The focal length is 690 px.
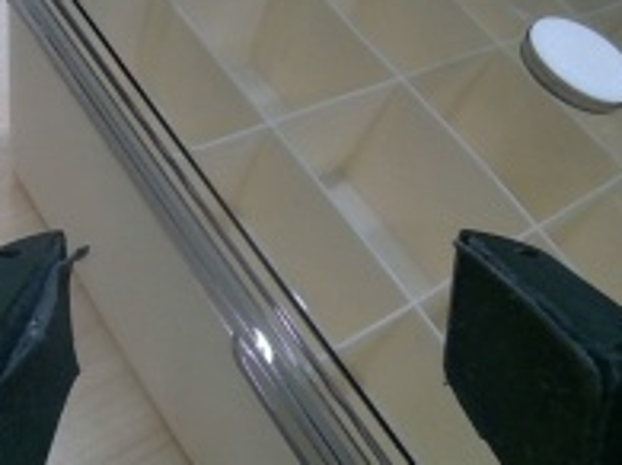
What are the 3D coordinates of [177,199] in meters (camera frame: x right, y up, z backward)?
(-0.025, 0.006, -0.125)

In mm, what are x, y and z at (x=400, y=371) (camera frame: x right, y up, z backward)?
(23, -37, -188)

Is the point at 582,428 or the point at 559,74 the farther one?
the point at 559,74

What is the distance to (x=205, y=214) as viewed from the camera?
0.407 ft

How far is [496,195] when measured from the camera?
222mm

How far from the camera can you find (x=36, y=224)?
0.666 feet

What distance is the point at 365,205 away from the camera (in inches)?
10.08

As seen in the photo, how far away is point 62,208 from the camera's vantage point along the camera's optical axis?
0.598 ft

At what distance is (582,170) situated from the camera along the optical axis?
0.260 meters

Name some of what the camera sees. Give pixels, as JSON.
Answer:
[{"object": "clear lid", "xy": [413, 58]}]

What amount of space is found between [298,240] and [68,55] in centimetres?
8.8

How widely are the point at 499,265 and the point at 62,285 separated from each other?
0.058 m

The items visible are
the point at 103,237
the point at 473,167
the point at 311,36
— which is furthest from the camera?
the point at 311,36

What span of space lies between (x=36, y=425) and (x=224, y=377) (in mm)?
69

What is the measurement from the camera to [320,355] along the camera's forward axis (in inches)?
4.61

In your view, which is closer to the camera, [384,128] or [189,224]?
[189,224]

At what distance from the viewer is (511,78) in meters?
0.265

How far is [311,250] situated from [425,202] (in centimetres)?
5.6
